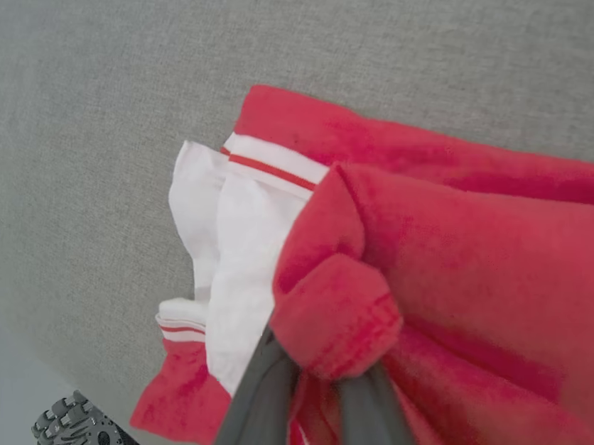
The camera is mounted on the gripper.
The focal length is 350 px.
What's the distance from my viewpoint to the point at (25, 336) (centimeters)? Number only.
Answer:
27.0
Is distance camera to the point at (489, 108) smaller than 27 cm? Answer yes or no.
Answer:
yes
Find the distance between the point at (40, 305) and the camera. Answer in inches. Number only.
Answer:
10.2
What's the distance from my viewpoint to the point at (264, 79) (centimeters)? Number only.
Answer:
18.5
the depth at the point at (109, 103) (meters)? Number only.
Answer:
0.230
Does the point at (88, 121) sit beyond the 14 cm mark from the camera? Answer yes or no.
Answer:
yes
